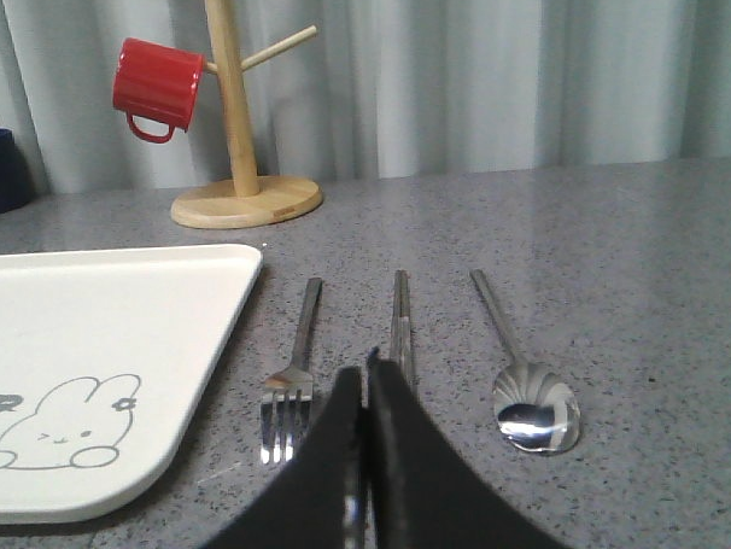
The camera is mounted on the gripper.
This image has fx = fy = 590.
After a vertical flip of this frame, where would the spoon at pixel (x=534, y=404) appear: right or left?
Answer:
right
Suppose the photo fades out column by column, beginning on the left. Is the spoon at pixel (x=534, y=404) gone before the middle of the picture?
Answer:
no
